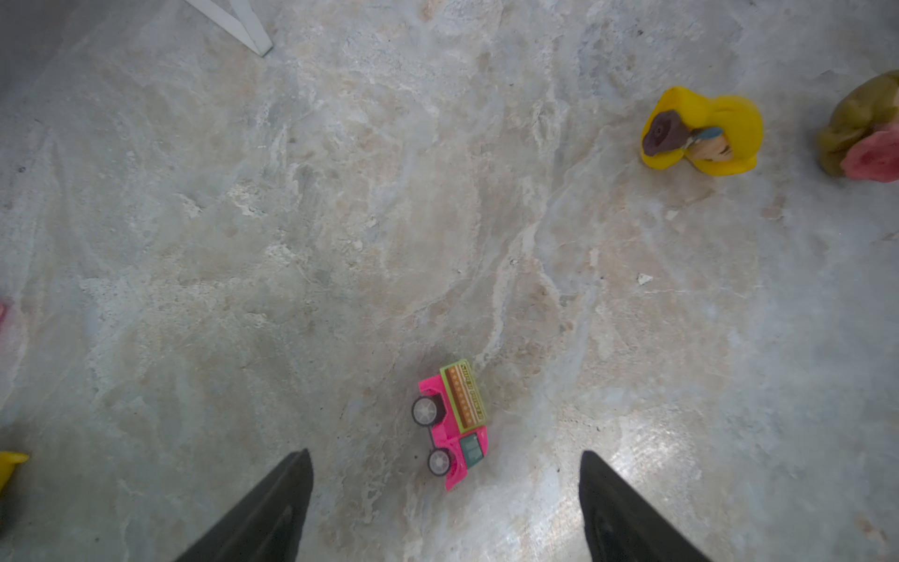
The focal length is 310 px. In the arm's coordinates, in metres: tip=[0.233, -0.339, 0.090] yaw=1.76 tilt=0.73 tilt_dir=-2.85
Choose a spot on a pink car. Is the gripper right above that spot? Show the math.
Pink car: at (447, 410)
Where the gripper would land: (449, 437)
Error right in the picture: about -0.001 m
Error up in the picture: about 0.010 m
Picture right, in the arm's axes = (cos(yaw), sin(yaw)) = (cos(1.76), sin(1.76)) = (-0.188, 0.982)
Picture up, in the arm's axes = (-sin(yaw), cos(yaw)) = (-0.982, -0.188)
Move = error right * picture right + error up * picture up = -0.001 * (-0.188, 0.982) + 0.010 * (-0.982, -0.188) = (-0.010, -0.003) m
Goal = tip + move = (0.233, -0.339) + (-0.010, -0.003) = (0.223, -0.342) m
Length of the move = sqrt((-0.010)^2 + (-0.003)^2) = 0.010 m
Lined up (within 0.02 m)? 0.010 < 0.02, so yes
